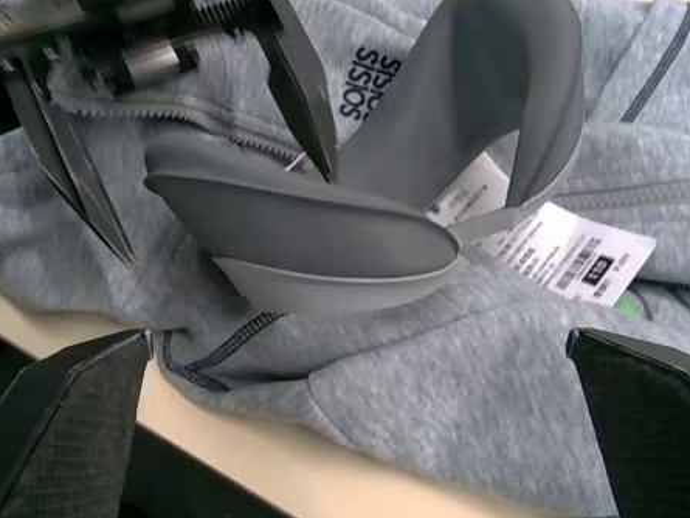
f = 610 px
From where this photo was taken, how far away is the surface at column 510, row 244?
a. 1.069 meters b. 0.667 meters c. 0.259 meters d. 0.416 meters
c
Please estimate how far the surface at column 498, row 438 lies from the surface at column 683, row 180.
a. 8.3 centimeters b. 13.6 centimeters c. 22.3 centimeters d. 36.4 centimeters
b
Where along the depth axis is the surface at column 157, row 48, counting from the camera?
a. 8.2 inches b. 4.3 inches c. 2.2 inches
a
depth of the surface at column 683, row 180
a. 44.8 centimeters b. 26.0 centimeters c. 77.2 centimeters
b
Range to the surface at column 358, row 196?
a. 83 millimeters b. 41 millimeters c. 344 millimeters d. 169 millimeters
d
